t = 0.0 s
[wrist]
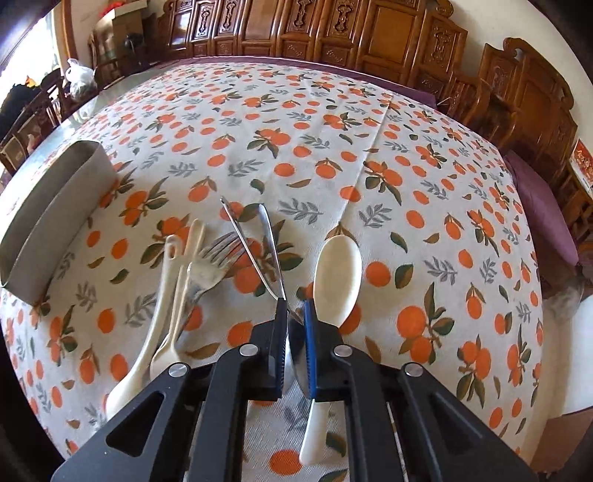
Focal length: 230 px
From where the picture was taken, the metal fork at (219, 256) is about 167 mm away.
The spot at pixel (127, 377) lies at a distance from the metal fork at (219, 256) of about 116 mm.
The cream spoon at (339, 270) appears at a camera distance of 154 mm.
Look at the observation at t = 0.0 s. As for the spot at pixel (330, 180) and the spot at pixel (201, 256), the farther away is the spot at pixel (330, 180).
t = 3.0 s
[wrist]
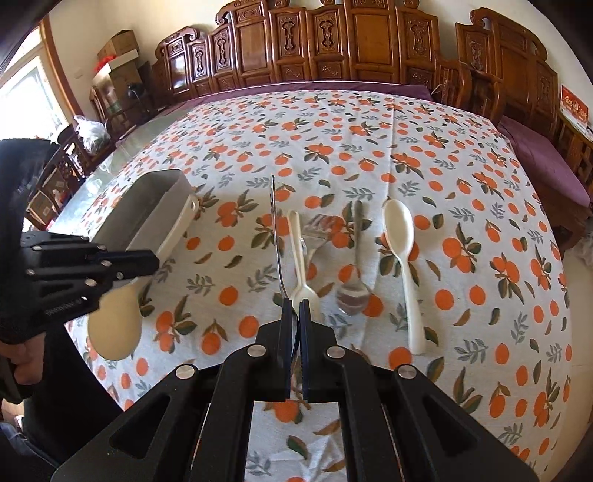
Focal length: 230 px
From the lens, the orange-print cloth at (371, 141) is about 340 mm away.
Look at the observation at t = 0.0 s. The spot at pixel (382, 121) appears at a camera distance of 305 mm.
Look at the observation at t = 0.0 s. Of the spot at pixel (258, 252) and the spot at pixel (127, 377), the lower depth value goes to the spot at pixel (127, 377).
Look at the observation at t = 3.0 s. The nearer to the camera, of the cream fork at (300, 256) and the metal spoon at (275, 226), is the cream fork.
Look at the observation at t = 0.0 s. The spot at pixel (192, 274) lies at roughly 144 mm from the camera.
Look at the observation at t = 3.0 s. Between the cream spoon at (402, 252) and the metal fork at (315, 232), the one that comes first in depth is the cream spoon.
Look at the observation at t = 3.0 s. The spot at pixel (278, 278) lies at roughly 223 mm from the camera.
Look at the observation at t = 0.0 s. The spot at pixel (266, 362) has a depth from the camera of 77 mm.
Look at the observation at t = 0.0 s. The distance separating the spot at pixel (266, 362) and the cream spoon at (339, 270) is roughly 91 mm.
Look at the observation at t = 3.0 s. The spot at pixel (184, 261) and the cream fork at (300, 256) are 146 mm apart.
